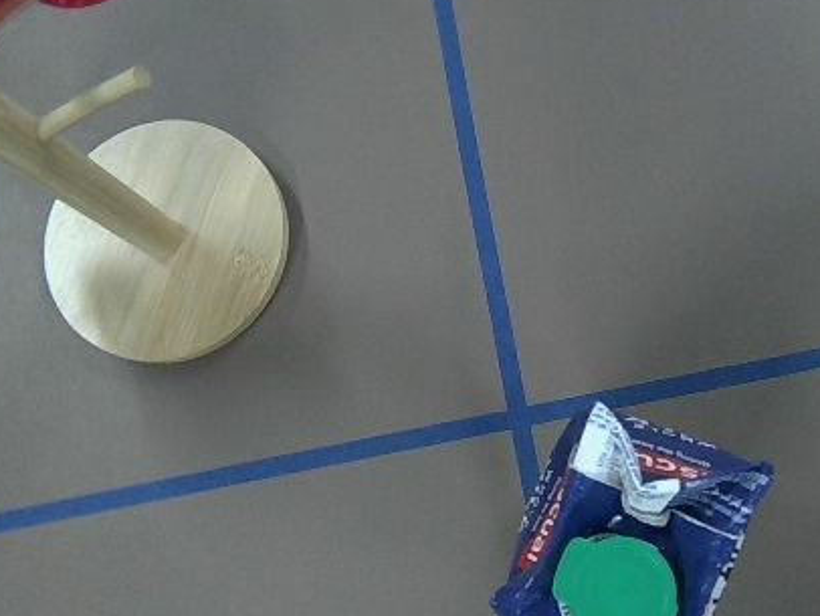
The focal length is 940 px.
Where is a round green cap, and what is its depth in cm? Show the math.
Position in the image: (612, 584)
Opposite edges: (554, 593), (675, 593)
Size in the image = 675 - 554 = 121 px
Physical size ≈ 3.4 cm
Distance from the camera = focal length · physical size / size in the image = 940 · 3.4 / 121 = 26.4 cm
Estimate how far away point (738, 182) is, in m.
0.479
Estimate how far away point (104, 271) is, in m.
0.479
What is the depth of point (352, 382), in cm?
47.5
